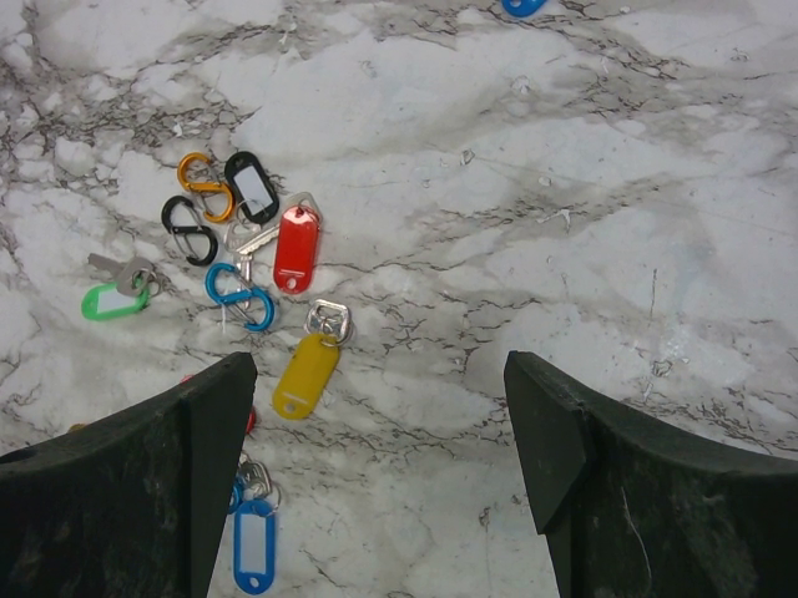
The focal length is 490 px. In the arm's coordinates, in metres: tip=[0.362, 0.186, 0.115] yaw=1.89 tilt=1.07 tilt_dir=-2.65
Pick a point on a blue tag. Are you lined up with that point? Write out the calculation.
Blue tag: pixel (253, 532)
Spot straight below the gripper: (442, 369)
Gap right in the picture ≈ -0.103 m
Gap up in the picture ≈ -0.084 m
Picture right, in the arm's axes = (cos(yaw), sin(yaw)) = (cos(1.89), sin(1.89)) = (-0.314, 0.949)
Picture up, in the arm's axes = (-sin(yaw), cos(yaw)) = (-0.949, -0.314)
Move = gap right · picture right + gap up · picture up = -0.103 · (-0.314, 0.949) + (-0.084) · (-0.949, -0.314) = (0.112, -0.071) m
Target = tip + move = (0.362, 0.186) + (0.112, -0.071) = (0.474, 0.115) m
Length of the move = √(0.112² + (-0.071)²) = 0.133 m
Lined up (within 0.02 m)? 0.133 ≥ 0.02, so no
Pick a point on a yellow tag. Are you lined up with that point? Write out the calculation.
Yellow tag: pixel (312, 366)
Spot straight below the gripper: (442, 369)
Gap right in the picture ≈ -0.066 m
Gap up in the picture ≈ 0.002 m
Picture right, in the arm's axes = (cos(yaw), sin(yaw)) = (cos(1.89), sin(1.89)) = (-0.314, 0.949)
Picture up, in the arm's axes = (-sin(yaw), cos(yaw)) = (-0.949, -0.314)
Move = gap right · picture right + gap up · picture up = -0.066 · (-0.314, 0.949) + 0.002 · (-0.949, -0.314) = (0.019, -0.063) m
Target = tip + move = (0.362, 0.186) + (0.019, -0.063) = (0.381, 0.123) m
Length of the move = √(0.019² + (-0.063)²) = 0.066 m
Lined up (within 0.02 m)? 0.066 ≥ 0.02, so no
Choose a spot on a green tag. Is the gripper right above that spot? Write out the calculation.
Green tag: pixel (104, 302)
Spot straight below the gripper: (442, 369)
Gap right in the picture ≈ -0.211 m
Gap up in the picture ≈ 0.043 m
Picture right, in the arm's axes = (cos(yaw), sin(yaw)) = (cos(1.89), sin(1.89)) = (-0.314, 0.949)
Picture up, in the arm's axes = (-sin(yaw), cos(yaw)) = (-0.949, -0.314)
Move = gap right · picture right + gap up · picture up = -0.211 · (-0.314, 0.949) + 0.043 · (-0.949, -0.314) = (0.025, -0.214) m
Target = tip + move = (0.362, 0.186) + (0.025, -0.214) = (0.387, -0.028) m
Length of the move = √(0.025² + (-0.214)²) = 0.215 m
Lined up (within 0.02 m)? 0.215 ≥ 0.02, so no
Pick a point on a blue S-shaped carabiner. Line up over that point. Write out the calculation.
Blue S-shaped carabiner: pixel (253, 292)
Spot straight below the gripper: (442, 369)
Gap right in the picture ≈ -0.102 m
Gap up in the picture ≈ 0.042 m
Picture right, in the arm's axes = (cos(yaw), sin(yaw)) = (cos(1.89), sin(1.89)) = (-0.314, 0.949)
Picture up, in the arm's axes = (-sin(yaw), cos(yaw)) = (-0.949, -0.314)
Move = gap right · picture right + gap up · picture up = -0.102 · (-0.314, 0.949) + 0.042 · (-0.949, -0.314) = (-0.008, -0.110) m
Target = tip + move = (0.362, 0.186) + (-0.008, -0.110) = (0.354, 0.076) m
Length of the move = √((-0.008)² + (-0.110)²) = 0.110 m
Already lined up (within 0.02 m)? 0.110 ≥ 0.02, so no
